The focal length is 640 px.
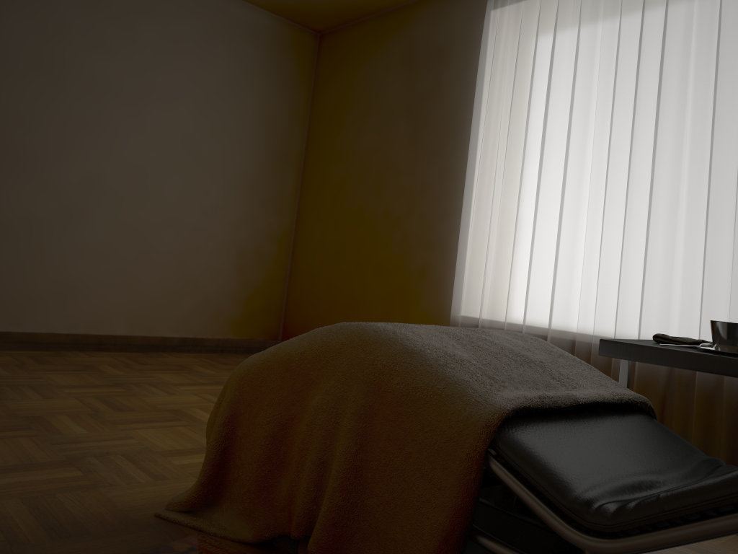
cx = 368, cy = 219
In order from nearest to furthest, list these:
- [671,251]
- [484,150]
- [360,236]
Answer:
1. [671,251]
2. [484,150]
3. [360,236]

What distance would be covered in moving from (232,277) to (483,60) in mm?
2254

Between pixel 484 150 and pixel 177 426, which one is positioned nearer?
pixel 177 426

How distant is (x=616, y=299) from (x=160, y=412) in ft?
6.47

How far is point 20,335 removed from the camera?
3.57 m

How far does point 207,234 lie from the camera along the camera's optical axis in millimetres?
4346

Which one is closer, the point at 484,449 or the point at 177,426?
the point at 484,449

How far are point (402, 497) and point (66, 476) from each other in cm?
105

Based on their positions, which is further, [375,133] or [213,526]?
[375,133]

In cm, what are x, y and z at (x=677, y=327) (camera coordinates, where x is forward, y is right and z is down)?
(261, 126, 44)

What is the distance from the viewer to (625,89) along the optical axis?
9.56ft

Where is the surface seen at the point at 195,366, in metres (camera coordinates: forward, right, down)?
(3.69, -1.00, 0.85)

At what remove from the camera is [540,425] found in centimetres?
109

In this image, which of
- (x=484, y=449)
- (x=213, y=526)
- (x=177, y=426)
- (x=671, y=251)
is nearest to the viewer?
(x=484, y=449)

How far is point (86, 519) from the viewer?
4.65ft

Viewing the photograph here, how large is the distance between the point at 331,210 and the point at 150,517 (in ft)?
10.3

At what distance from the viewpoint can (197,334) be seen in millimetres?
4295

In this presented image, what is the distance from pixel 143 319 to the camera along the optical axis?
13.3 ft

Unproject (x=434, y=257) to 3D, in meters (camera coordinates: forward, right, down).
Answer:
(3.73, 0.39, 0.22)

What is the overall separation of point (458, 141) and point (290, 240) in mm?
1668

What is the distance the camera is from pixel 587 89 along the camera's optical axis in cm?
304

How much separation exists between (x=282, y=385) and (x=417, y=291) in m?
2.44

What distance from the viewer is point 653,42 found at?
2.86 metres
